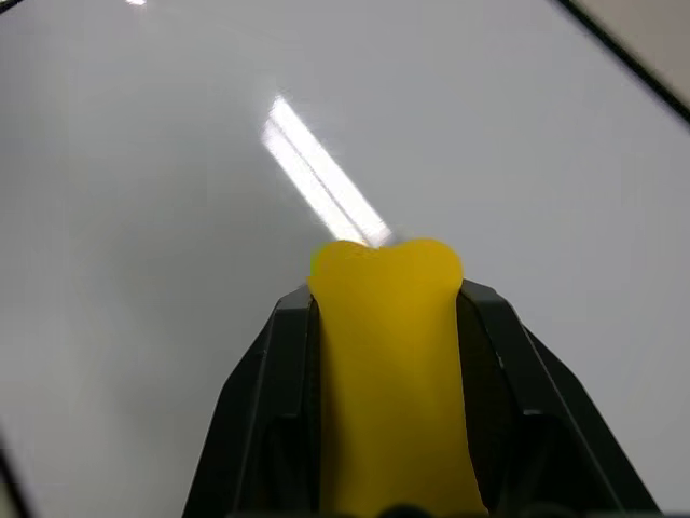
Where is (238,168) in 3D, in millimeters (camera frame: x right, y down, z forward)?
(-29, -26, 122)

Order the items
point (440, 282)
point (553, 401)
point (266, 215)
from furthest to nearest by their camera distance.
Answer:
1. point (266, 215)
2. point (440, 282)
3. point (553, 401)

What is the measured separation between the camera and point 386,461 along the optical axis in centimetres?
7.6

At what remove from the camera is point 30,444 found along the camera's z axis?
110 millimetres

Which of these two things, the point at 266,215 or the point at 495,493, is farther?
the point at 266,215

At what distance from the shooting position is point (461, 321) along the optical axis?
83 mm

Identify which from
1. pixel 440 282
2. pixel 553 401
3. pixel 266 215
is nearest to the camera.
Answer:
pixel 553 401

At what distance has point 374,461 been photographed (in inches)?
3.01

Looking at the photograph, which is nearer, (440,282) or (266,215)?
(440,282)

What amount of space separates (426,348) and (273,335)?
0.098 ft

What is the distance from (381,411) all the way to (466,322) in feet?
0.076

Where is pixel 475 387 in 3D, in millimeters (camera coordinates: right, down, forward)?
(24, 23, 74)

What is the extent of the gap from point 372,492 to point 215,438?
0.032 metres

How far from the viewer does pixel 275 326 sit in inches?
3.03

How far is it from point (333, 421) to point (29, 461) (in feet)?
0.289

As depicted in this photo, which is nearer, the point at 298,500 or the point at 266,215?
the point at 298,500

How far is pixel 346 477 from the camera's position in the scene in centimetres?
7.7

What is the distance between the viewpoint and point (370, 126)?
123 mm

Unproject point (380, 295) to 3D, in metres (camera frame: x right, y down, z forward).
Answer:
(0.008, 0.007, 0.085)

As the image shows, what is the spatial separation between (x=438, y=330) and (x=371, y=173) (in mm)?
54

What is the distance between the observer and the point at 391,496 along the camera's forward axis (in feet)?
0.246

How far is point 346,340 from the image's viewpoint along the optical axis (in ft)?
0.273
